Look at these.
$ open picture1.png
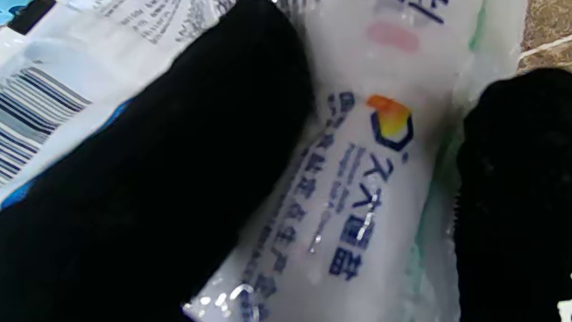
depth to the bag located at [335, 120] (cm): 7.6
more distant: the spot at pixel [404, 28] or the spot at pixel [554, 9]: spot at pixel [554, 9]
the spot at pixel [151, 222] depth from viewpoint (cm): 6.4
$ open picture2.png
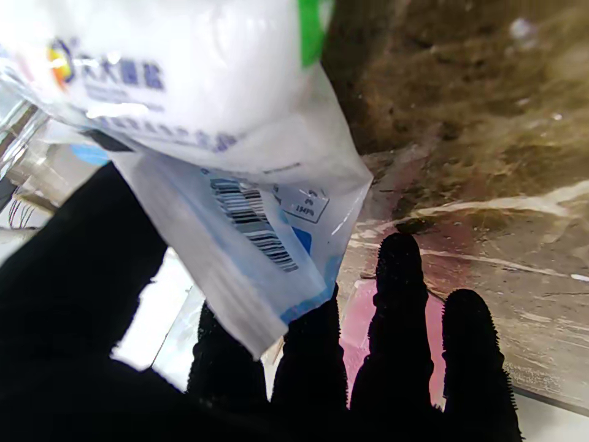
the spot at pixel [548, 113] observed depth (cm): 6.7
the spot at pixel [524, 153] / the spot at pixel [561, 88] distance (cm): 2.0
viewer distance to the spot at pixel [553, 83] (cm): 6.1
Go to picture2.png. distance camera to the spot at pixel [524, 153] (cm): 7.9
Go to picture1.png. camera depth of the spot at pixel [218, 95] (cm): 7.0
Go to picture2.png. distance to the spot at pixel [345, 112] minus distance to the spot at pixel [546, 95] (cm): 2.8
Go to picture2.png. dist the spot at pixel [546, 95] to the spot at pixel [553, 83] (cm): 0.3
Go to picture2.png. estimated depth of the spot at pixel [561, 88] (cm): 6.1
